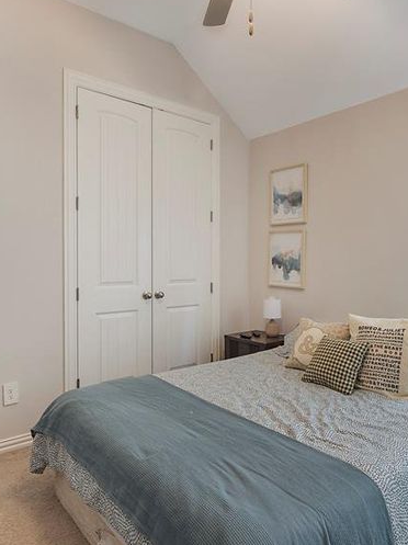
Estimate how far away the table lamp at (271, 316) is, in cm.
359.6
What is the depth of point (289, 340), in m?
2.930
